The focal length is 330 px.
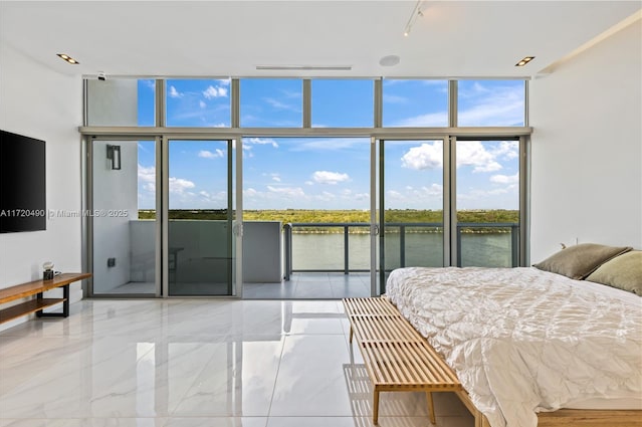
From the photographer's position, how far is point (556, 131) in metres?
3.92

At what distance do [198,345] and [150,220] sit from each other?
2.31 meters

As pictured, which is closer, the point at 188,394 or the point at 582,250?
the point at 188,394

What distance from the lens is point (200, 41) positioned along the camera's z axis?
10.1 ft

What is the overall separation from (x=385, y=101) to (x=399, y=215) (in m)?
1.55

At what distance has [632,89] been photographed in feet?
9.60

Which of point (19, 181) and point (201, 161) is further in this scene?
point (201, 161)

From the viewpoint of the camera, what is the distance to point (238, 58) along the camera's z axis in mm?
3441

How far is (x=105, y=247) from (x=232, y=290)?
6.14ft

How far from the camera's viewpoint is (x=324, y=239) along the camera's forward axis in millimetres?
6523

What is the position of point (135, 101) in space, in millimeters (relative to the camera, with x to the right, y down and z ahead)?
(-2555, -1533, 4518)

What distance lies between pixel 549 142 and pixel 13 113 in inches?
237

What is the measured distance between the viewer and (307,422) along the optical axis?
1.88m

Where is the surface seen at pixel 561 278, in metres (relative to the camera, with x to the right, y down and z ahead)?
(2.09, 0.57, 2.87)

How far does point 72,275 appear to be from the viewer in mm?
3912

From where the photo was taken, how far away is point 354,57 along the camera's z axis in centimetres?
342

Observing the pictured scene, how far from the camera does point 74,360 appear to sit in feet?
8.78

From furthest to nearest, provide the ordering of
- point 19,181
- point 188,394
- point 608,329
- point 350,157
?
point 350,157 → point 19,181 → point 188,394 → point 608,329

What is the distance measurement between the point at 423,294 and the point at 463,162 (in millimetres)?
2782

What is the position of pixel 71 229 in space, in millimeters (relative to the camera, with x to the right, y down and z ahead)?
(-3215, 208, 4237)

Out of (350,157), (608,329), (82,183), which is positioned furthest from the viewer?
(350,157)

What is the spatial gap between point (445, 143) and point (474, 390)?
3598 mm

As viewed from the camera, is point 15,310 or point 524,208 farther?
point 524,208
